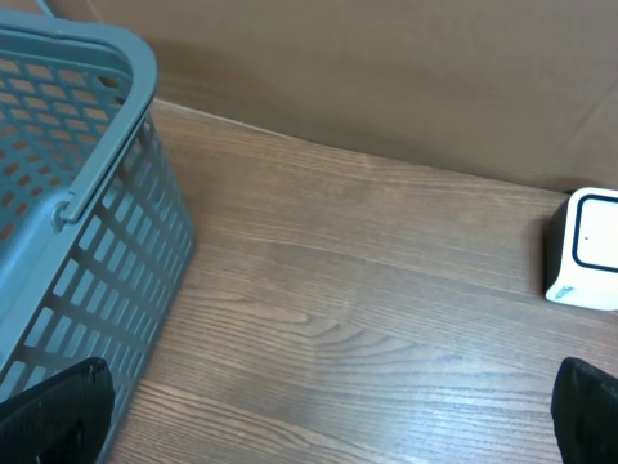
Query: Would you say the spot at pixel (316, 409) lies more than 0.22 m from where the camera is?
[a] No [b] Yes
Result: b
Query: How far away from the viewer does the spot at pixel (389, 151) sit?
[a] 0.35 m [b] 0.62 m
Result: b
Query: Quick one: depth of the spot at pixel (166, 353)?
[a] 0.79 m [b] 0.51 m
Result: b
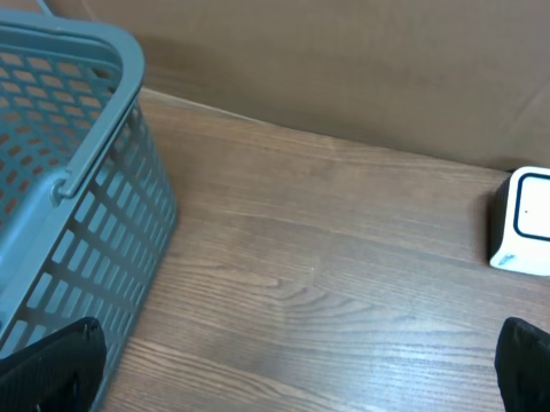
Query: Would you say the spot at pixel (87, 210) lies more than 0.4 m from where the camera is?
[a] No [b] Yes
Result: a
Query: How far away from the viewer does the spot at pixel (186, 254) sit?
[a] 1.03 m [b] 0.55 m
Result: b
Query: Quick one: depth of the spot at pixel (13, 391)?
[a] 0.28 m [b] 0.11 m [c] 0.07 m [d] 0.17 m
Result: c
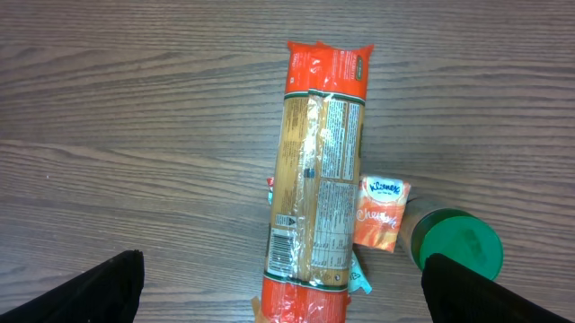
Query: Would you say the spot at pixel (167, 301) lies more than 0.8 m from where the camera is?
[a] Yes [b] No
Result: b
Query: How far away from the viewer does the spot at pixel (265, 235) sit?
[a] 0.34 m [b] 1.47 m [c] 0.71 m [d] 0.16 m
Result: a
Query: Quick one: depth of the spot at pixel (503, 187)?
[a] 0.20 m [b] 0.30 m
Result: b
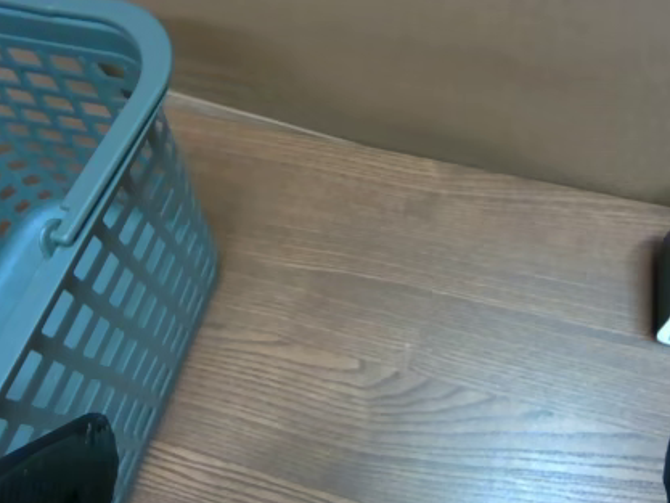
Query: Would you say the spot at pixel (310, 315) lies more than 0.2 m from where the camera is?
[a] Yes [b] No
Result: a
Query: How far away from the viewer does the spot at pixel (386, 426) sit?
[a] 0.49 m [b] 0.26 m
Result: a
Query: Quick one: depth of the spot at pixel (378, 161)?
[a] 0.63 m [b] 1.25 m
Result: a
